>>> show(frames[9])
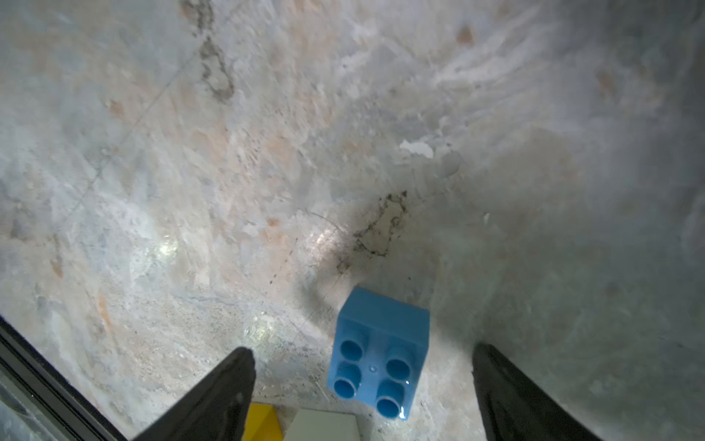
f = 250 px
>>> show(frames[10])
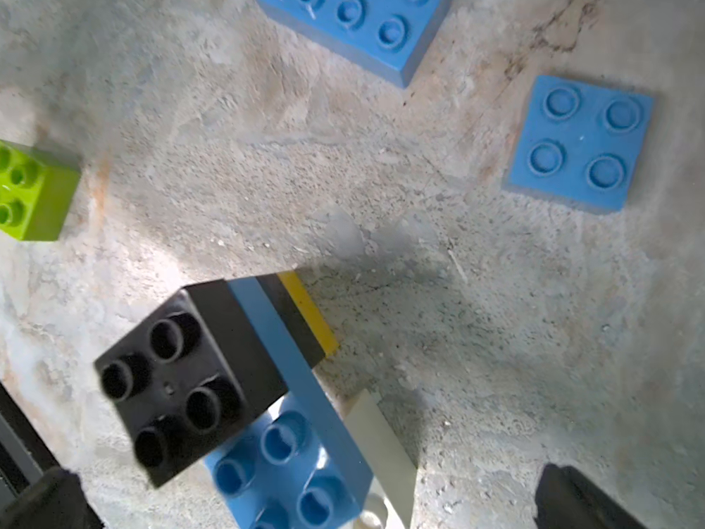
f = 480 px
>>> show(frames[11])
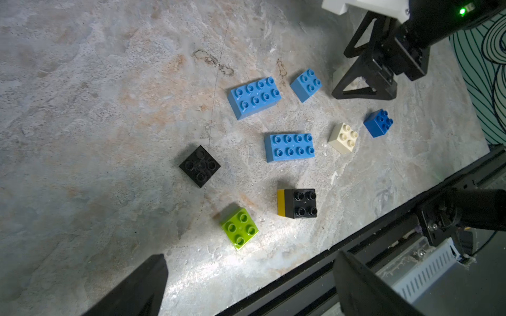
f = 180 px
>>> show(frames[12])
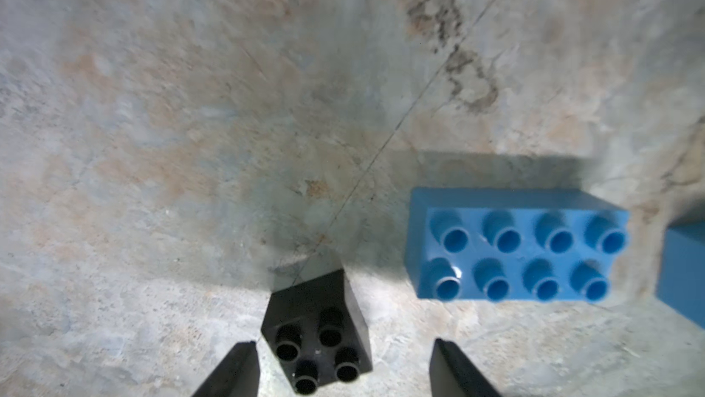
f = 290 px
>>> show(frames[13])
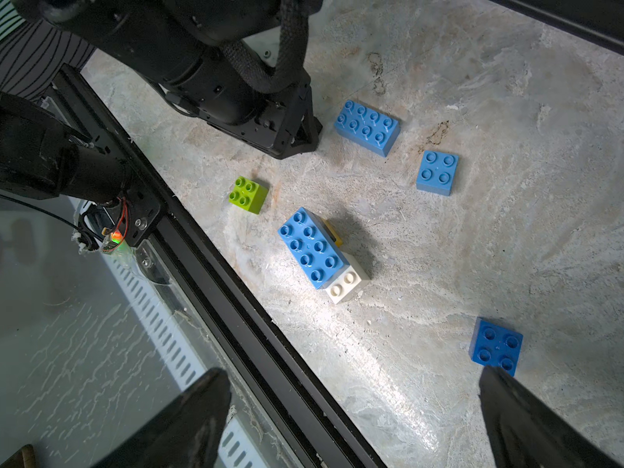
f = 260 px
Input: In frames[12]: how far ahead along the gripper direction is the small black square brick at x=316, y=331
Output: approx. 0.6 centimeters
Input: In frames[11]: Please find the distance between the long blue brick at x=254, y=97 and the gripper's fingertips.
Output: approx. 17.8 centimeters
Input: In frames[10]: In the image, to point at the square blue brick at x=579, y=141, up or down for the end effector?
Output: up
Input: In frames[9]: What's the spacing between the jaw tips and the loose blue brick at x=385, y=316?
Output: approx. 2.0 centimeters
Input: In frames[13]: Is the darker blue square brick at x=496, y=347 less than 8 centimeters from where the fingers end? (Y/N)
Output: N
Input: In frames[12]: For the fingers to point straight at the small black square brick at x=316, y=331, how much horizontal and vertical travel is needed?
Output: left: 0.9 centimeters, up: 0.4 centimeters
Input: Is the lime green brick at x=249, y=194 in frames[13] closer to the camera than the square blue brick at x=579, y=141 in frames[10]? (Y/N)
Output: N
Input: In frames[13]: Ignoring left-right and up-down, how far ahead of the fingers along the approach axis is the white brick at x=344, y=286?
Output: approx. 12.3 centimeters
